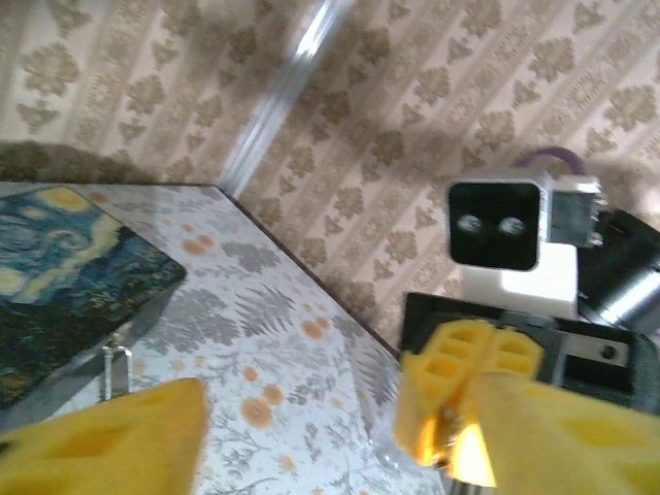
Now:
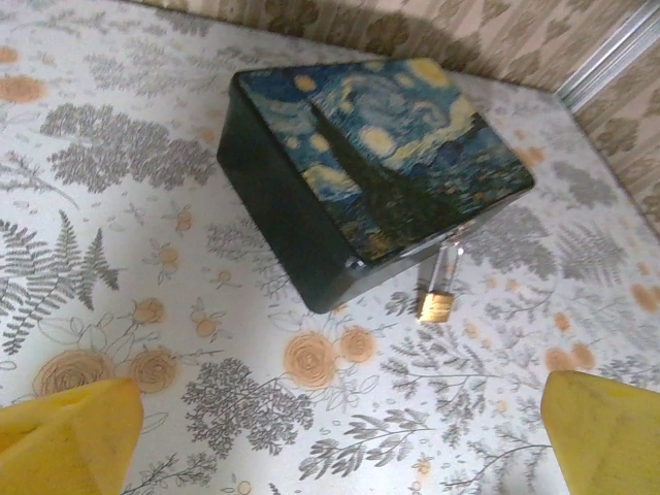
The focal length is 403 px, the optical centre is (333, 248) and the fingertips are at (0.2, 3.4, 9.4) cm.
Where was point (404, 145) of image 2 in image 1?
[38, 277]
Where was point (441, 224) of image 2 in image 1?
[89, 339]
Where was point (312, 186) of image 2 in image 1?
out of view
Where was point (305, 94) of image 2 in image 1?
out of view
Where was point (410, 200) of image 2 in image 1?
[51, 327]
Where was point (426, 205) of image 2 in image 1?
[70, 327]
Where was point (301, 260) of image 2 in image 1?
out of view
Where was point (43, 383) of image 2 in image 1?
out of view
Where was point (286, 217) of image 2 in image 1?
out of view
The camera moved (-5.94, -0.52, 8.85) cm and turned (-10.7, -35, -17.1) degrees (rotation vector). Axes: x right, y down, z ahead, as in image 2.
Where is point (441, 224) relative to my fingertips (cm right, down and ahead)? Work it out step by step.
Same point in image 1: (89, 339)
Lens distortion: small
With the camera's turn undone = (89, 339) rotated by (10.7, 35, 17.1) degrees = (356, 224)
Disparity in x = 356 - 441 = -85 px
Pixels from centre = 356 - 333 = 23 px
Depth = (focal length * move right - pixels from centre * move ahead) / disparity = (403 * (-5.94) - 23 * 8.85) / (-85) = (-2393.82 - 203.55) / (-85) = -2597.37 / (-85) = 30.6 cm
Right of the camera = (x - centre x) * depth / focal length = (441 - 333) * 30.6 / 403 = 8.2 cm
Down from the camera = (y - centre y) * depth / focal length = (224 - 248) * 30.6 / 403 = -1.8 cm
Offset = (right, down, depth) - fingertips = (8.2, -1.8, 30.6) - (0.2, 3.4, 9.4) = (8.0, -5.2, 21.2) cm
If I closed now, would that point be between the fingertips? no
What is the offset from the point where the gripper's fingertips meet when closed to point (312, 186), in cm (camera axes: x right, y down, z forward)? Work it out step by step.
Same point in image 1: out of view, so can't triangulate
Depth by eye: about 26.5 cm
Right of the camera = (x - centre x) * depth / focal length = (312 - 333) * 26.5 / 403 = -1.4 cm
Down from the camera = (y - centre y) * depth / focal length = (186 - 248) * 26.5 / 403 = -4.1 cm
Offset = (right, down, depth) - fingertips = (-1.4, -4.1, 26.5) - (0.2, 3.4, 9.4) = (-1.6, -7.5, 17.1) cm
If I closed now, would that point be between the fingertips? no
